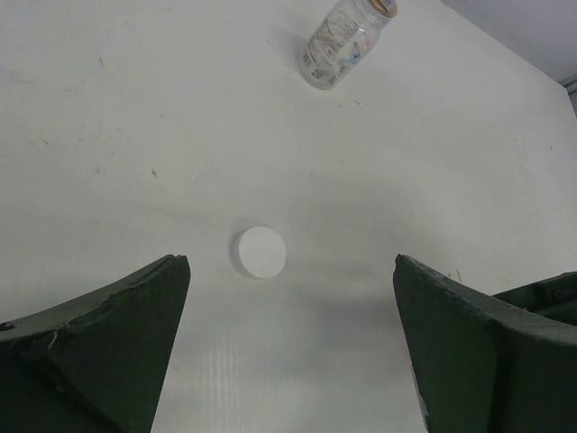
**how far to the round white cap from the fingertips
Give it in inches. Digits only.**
4.3

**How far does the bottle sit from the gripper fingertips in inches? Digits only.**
9.5

